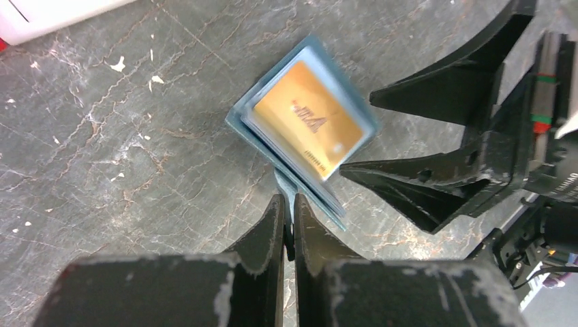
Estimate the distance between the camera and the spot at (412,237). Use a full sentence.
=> The camera is separated from the spot at (412,237) by 0.313 m.
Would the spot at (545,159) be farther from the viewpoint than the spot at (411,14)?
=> No
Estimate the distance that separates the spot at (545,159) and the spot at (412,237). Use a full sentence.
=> distance from the spot at (545,159) to the spot at (412,237) is roughly 0.203 m
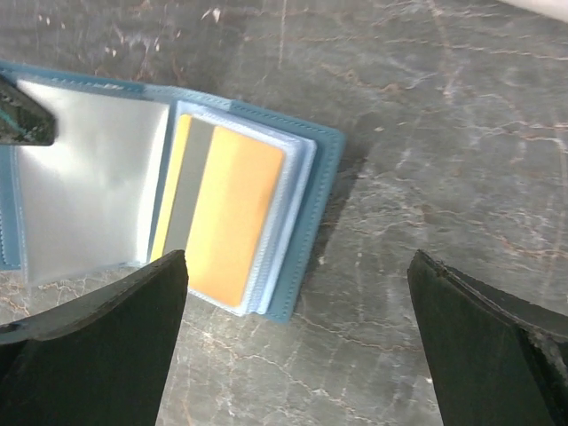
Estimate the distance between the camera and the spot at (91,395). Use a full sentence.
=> The camera is separated from the spot at (91,395) by 0.083 m.
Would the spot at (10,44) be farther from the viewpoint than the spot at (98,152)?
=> Yes
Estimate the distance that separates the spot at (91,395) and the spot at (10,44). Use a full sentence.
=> distance from the spot at (91,395) to the spot at (10,44) is roughly 0.287 m
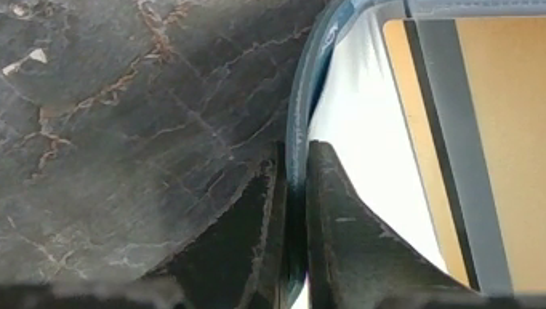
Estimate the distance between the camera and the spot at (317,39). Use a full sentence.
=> The camera is separated from the spot at (317,39) by 0.161 m.
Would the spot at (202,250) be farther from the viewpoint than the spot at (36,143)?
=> No
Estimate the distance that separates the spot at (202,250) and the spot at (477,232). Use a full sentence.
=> distance from the spot at (202,250) to the spot at (477,232) is roughly 0.111 m
